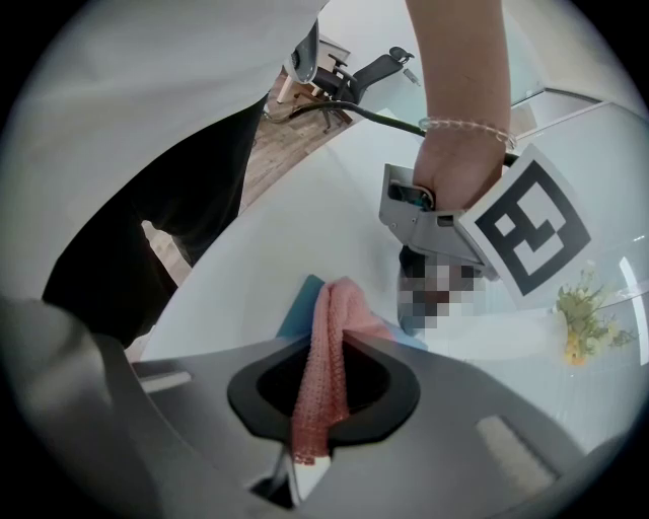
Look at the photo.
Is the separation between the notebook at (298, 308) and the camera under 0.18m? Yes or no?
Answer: Yes.
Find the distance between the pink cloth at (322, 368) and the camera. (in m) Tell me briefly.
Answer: Close to 0.071m.
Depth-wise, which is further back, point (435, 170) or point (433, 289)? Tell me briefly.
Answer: Point (433, 289), it's more distant.
